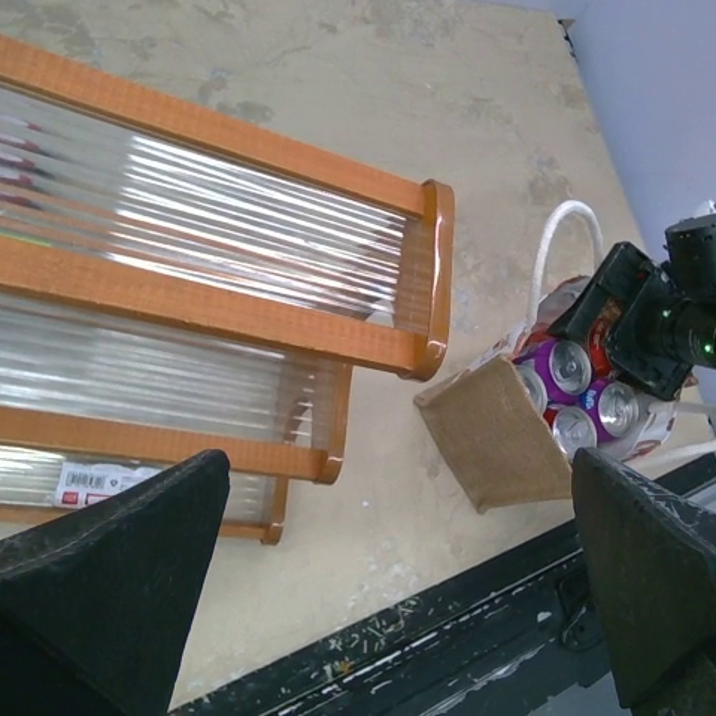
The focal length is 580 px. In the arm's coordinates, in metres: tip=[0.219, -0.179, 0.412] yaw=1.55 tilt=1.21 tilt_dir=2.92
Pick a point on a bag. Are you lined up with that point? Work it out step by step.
Bag: at (492, 446)
Spot straight below the gripper: (196, 529)
Gap right in the picture ≈ 0.239 m
Gap up in the picture ≈ 0.076 m
Picture right, in the arm's axes = (cos(yaw), sin(yaw)) = (cos(1.55), sin(1.55)) = (0.021, 1.000)
Picture up, in the arm's axes = (-sin(yaw), cos(yaw)) = (-1.000, 0.021)
Move = gap right * picture right + gap up * picture up = 0.239 * (0.021, 1.000) + 0.076 * (-1.000, 0.021) = (-0.071, 0.241) m
Goal = tip + move = (0.219, -0.179) + (-0.071, 0.241) = (0.148, 0.062) m
Distance to move = sqrt((-0.071)^2 + 0.241^2) = 0.251 m
Lined up (within 0.02 m)? 0.251 >= 0.02, so no
